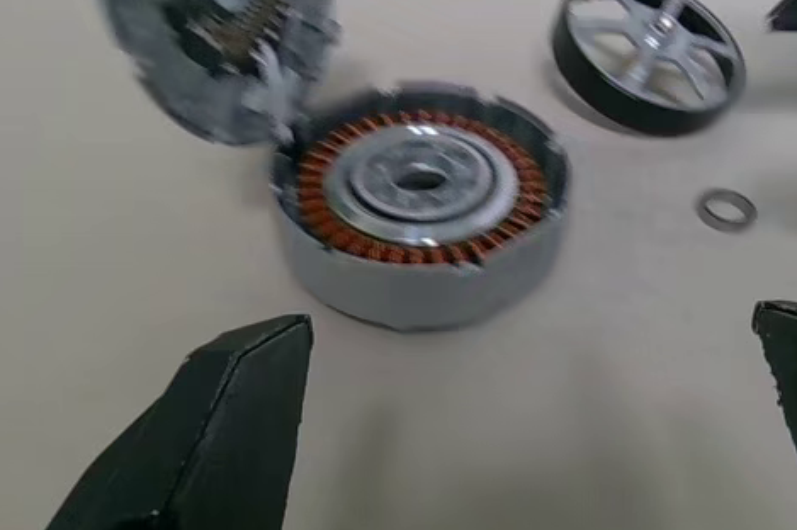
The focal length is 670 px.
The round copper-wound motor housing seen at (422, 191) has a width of 2.7 inches.
